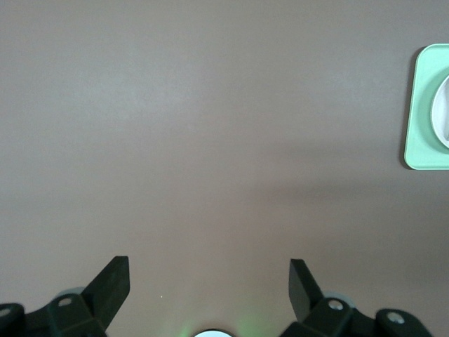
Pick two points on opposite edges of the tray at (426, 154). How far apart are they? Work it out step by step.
Real size: about 26.3 cm
Opposite edges: (426, 47), (426, 169)
Size in pixels = 169 - 47 = 122 px
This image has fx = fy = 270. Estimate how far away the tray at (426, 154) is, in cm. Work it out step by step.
Distance from the camera = focal length * real size / size in pixels = 270 * 26.3 / 122 = 58.2 cm
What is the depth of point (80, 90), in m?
0.591
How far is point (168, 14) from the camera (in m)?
0.562
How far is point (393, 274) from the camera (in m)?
0.669
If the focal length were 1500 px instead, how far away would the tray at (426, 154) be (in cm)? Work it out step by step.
Distance from the camera = focal length * real size / size in pixels = 1500 * 26.3 / 122 = 323.4 cm
